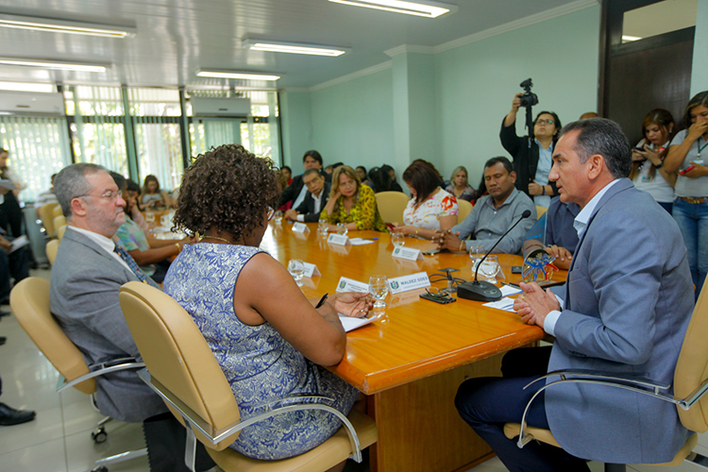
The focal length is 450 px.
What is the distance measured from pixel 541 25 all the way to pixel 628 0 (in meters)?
1.04

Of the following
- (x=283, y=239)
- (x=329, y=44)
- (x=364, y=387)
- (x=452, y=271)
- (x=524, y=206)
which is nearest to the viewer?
(x=364, y=387)

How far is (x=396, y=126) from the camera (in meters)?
7.43

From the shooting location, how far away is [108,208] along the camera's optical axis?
2.01 m

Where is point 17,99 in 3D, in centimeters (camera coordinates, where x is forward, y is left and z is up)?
(827, 613, 249)

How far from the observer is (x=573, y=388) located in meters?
1.26

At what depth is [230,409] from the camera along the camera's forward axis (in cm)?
113

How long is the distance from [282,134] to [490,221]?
859 cm

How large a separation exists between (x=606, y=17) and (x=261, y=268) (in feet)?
17.9

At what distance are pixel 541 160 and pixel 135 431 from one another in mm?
4046

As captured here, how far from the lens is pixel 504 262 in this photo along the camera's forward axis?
2291 millimetres

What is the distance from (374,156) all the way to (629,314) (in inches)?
313

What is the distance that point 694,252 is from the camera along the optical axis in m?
3.49

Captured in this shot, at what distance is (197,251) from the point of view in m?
1.22

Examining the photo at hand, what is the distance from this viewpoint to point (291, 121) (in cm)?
1048

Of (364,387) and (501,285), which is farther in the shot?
(501,285)

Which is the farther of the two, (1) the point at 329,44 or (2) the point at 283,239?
(1) the point at 329,44

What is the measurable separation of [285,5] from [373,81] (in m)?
3.82

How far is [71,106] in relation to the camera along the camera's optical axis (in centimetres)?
904

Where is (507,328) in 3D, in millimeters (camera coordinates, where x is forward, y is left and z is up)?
(1421, -481, -291)

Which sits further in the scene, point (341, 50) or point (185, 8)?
point (341, 50)

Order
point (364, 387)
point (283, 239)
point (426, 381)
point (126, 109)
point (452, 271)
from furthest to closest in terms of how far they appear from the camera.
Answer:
1. point (126, 109)
2. point (283, 239)
3. point (452, 271)
4. point (426, 381)
5. point (364, 387)

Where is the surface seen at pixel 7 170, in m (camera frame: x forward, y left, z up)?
(5.77, 4.41, 0.83)
